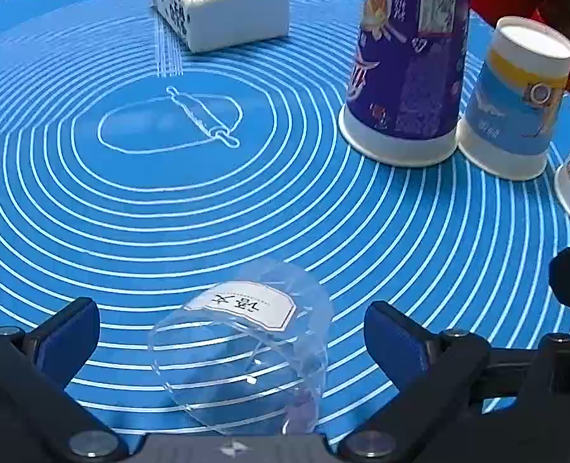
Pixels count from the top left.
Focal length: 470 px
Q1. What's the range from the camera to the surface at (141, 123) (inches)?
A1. Its depth is about 11.7 inches.

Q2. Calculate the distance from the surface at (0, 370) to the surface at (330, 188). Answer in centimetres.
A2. Close to 21.3 centimetres.

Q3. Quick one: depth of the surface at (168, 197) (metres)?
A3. Around 0.255 metres.

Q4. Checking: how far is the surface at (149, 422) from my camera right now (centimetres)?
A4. The camera is 17.3 centimetres from the surface at (149, 422).

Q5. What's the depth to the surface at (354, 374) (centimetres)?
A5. It's roughly 19.2 centimetres from the lens.

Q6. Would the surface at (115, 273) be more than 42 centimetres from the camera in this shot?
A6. No

